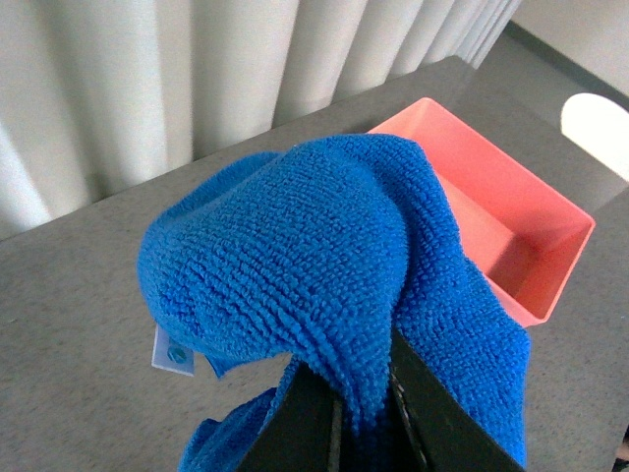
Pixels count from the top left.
What's the distance to pixel (237, 231) from the camera position?
Around 3.6 inches
Checking: how far is pixel (598, 207) from my camera right now?
Around 31.0 inches
Does pixel (523, 261) lie beyond 54 inches of the camera? True or false?
False
the depth at pixel (149, 58)?
Around 15.2 inches
Looking at this photo, would you say pixel (589, 163) is nearer to the camera than pixel (506, 201)? True or false?
False
what is distance between pixel (149, 58) and pixel (589, 163)
Around 36.8 inches
